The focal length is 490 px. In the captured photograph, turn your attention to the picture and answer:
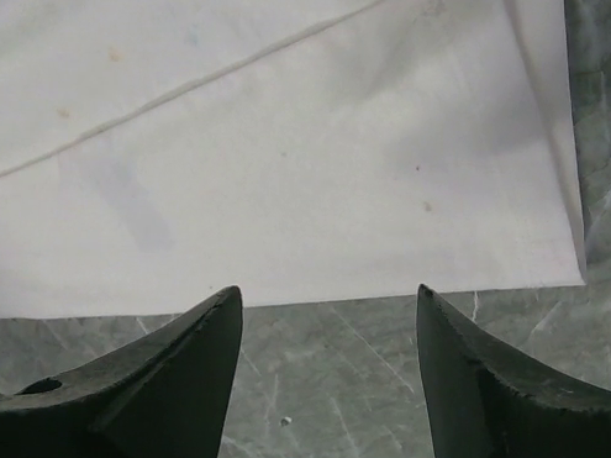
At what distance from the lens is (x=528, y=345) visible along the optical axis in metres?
0.23

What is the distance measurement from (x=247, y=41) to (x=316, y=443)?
0.29 metres

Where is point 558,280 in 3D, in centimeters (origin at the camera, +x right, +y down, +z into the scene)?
(10.7, 2.2, 19.7)

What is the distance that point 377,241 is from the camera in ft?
0.72

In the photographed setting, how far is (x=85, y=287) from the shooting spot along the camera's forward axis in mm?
337

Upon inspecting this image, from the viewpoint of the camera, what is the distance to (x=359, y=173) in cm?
20.1

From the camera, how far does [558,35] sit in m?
0.14

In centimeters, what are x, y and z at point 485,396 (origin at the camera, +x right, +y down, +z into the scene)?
(2.7, 2.5, 7.1)

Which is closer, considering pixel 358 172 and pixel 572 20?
pixel 572 20

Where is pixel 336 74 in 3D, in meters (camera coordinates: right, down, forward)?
(0.012, -0.057, 0.179)

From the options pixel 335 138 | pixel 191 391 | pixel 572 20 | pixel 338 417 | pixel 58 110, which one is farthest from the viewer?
pixel 338 417

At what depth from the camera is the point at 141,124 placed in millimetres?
229

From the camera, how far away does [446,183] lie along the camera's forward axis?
0.621ft

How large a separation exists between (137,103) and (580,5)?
17.8cm

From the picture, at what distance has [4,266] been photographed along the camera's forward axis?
1.170 feet

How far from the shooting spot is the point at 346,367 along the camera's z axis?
0.29 meters

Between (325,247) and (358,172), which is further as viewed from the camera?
(325,247)

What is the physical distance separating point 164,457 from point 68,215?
239 millimetres

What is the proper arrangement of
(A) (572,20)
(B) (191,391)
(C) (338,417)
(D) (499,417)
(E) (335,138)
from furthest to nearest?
(C) (338,417) > (E) (335,138) > (A) (572,20) > (B) (191,391) > (D) (499,417)

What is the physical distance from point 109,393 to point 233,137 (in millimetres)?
155

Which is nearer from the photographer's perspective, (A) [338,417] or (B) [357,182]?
(B) [357,182]

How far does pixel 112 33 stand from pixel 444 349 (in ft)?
0.60

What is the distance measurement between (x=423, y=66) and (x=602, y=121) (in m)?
0.06
